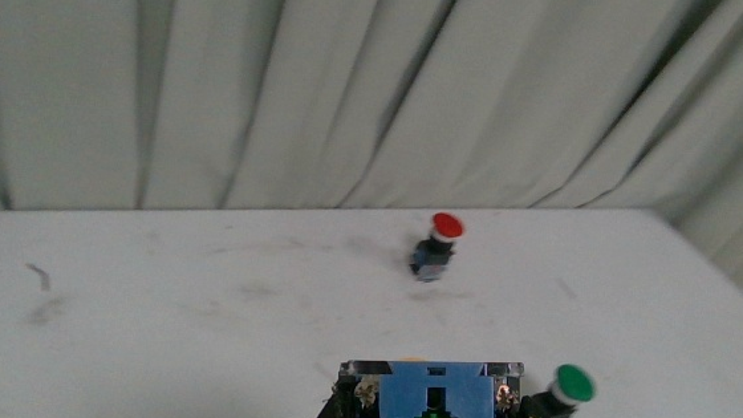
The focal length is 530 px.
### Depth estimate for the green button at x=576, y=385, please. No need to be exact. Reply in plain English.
The camera sees the green button at x=576, y=385 at a depth of 0.45 meters.

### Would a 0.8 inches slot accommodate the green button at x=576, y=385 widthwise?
Nope.

